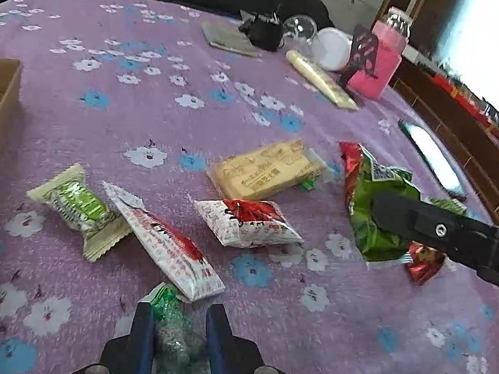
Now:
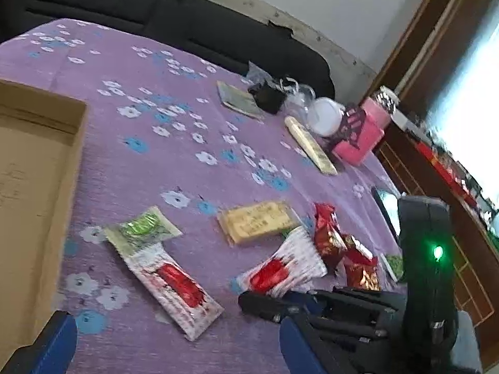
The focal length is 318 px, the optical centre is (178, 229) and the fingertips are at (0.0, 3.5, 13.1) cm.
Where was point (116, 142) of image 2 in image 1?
[68, 100]
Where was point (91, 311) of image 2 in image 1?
[16, 340]
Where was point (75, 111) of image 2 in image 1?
[4, 73]
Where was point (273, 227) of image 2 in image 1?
[287, 176]
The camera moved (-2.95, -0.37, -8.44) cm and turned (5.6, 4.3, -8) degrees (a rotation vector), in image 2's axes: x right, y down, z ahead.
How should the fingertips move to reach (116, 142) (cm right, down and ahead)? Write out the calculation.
Match in image 1: (68, 100)
Lens distortion: too large to triangulate
Depth ≈ 32.2 cm
Right of the camera ≈ -6.5 cm
Down from the camera ≈ -9.2 cm
From the fingertips = (right, down, depth) - fingertips = (-6.5, -9.2, 32.2) - (0.0, 3.5, 13.1) = (-6.5, -12.7, 19.1) cm
Between the fingers? no
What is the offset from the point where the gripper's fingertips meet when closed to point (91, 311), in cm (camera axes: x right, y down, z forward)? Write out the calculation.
Match in image 1: (16, 340)
Lens distortion: too large to triangulate
Depth ≈ 19.0 cm
Right of the camera ≈ -5.4 cm
Down from the camera ≈ 5.1 cm
From the fingertips = (right, down, depth) - fingertips = (-5.4, 5.1, 19.0) - (0.0, 3.5, 13.1) = (-5.4, 1.6, 5.9) cm
Between the fingers? no
